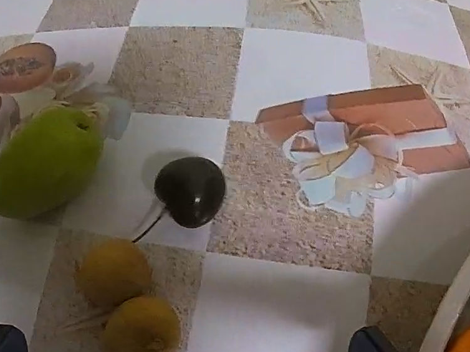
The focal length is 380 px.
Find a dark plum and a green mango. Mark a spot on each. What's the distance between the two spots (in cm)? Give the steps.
Dark plum: pixel (191, 190), depth: about 13.9 cm
Green mango: pixel (45, 163), depth: about 14.1 cm
Gap in the image plane: about 5.8 cm
Depth gap = 14.1 - 13.9 = 0.2 cm
Straight-line distance = sqrt(gap in the image plane^2 + depth gap^2) = sqrt(5.8^2 + 0.2^2) = 5.8 cm
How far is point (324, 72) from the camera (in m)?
0.17
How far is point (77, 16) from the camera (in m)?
0.21
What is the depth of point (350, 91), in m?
0.16
